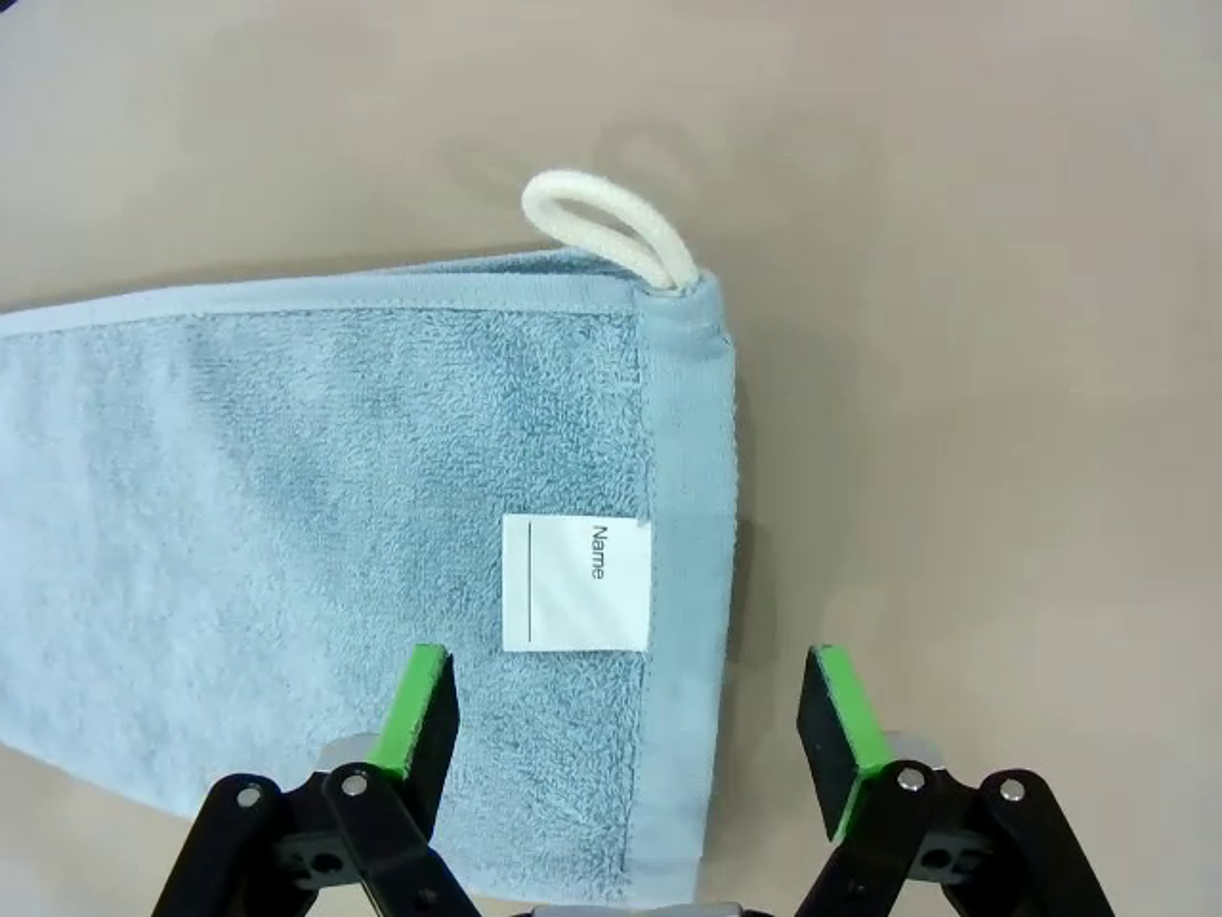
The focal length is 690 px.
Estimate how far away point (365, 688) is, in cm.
17.3
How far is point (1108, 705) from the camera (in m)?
0.15
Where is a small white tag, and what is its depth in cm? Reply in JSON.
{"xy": [575, 572], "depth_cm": 15.5}
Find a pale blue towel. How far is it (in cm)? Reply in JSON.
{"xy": [260, 478], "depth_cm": 16.4}
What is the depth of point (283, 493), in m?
0.16
